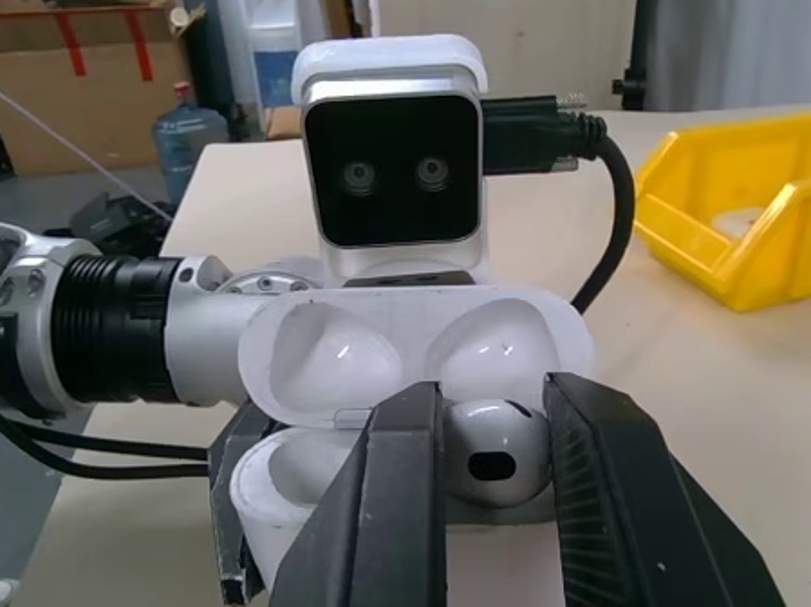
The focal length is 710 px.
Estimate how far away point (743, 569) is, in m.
0.07
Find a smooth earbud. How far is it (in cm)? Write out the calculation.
Location: (495, 436)
Opposite edges: (497, 400), (497, 506)
Span in pixels = 506 - 400 = 106 px
True span ≈ 1.5 cm
Depth = focal length · true span / span in pixels = 710 · 1.5 / 106 = 10.0 cm
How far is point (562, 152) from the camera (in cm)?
18.3
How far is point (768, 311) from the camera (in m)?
0.43
